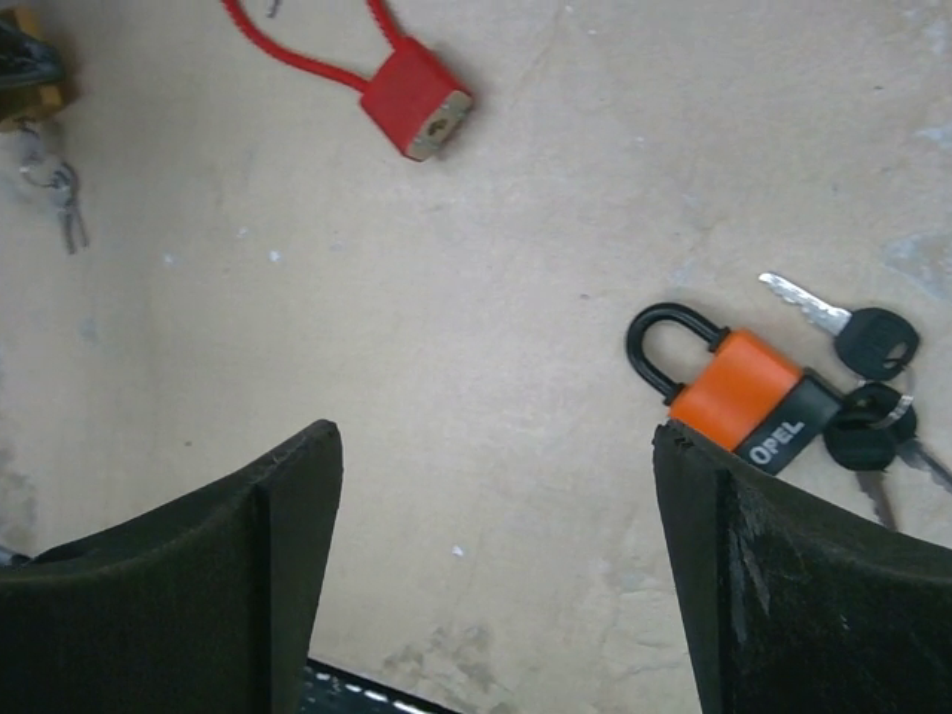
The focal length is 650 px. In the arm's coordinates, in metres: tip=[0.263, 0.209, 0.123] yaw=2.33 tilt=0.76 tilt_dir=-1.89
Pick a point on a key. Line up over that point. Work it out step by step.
Key: at (875, 335)
Spot straight below the gripper: (620, 342)
Gap right in the image ≈ 0.087 m
Gap up in the image ≈ 0.010 m
Image right, in the arm's axes = (cos(yaw), sin(yaw)) = (cos(2.33), sin(2.33)) = (-0.688, 0.725)
Image up, in the arm's axes = (-sin(yaw), cos(yaw)) = (-0.725, -0.688)
Move = gap right × image right + gap up × image up = 0.087 × (-0.688, 0.725) + 0.010 × (-0.725, -0.688) = (-0.067, 0.056) m
Goal = tip + move = (0.263, 0.209) + (-0.067, 0.056) = (0.196, 0.265) m
Distance to move = √((-0.067)² + 0.056²) = 0.087 m
Lined up to begin with (within 0.02 m)? 0.087 ≥ 0.02, so no
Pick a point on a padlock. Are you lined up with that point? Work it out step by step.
Padlock: at (757, 402)
Spot straight below the gripper: (620, 342)
Gap right in the image ≈ 0.053 m
Gap up in the image ≈ -0.013 m
Image right, in the arm's axes = (cos(yaw), sin(yaw)) = (cos(2.33), sin(2.33)) = (-0.688, 0.725)
Image up, in the arm's axes = (-sin(yaw), cos(yaw)) = (-0.725, -0.688)
Move = gap right × image right + gap up × image up = 0.053 × (-0.688, 0.725) + (-0.013) × (-0.725, -0.688) = (-0.027, 0.047) m
Goal = tip + move = (0.263, 0.209) + (-0.027, 0.047) = (0.236, 0.256) m
Distance to move = √((-0.027)² + 0.047²) = 0.054 m
Lined up (within 0.02 m)? 0.054 ≥ 0.02, so no
